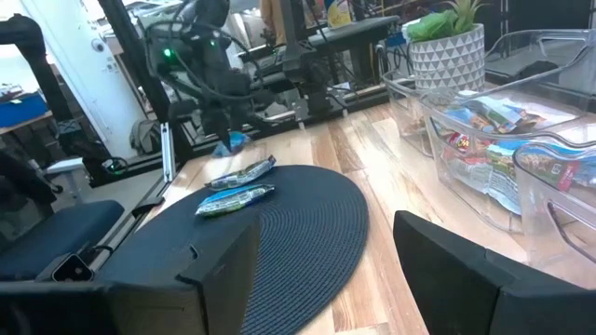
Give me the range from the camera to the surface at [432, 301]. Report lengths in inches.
3.2 inches, roughly.
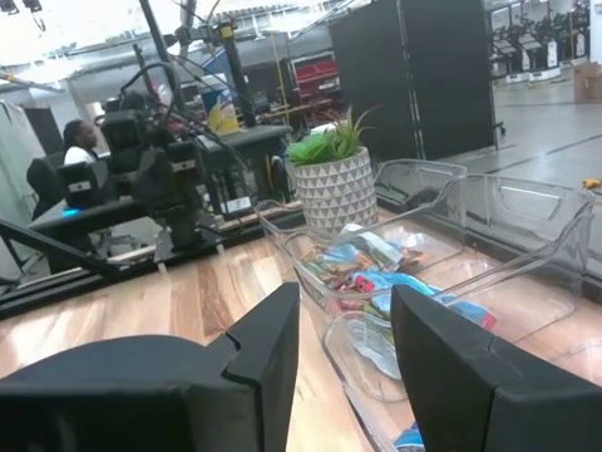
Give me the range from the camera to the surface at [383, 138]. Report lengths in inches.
180.7 inches, roughly.
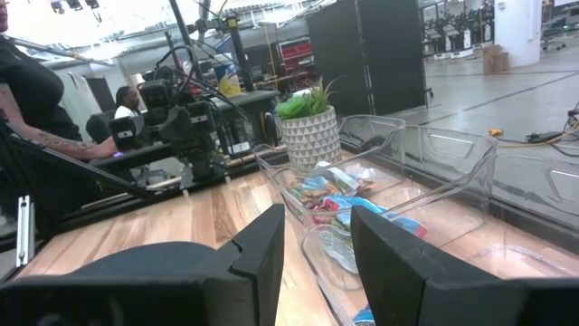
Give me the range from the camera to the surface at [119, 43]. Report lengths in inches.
171.4 inches, roughly.
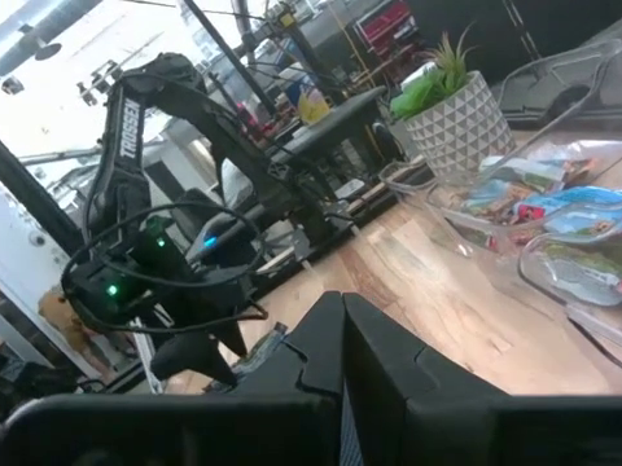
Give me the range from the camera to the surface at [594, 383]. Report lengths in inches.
10.4 inches, roughly.
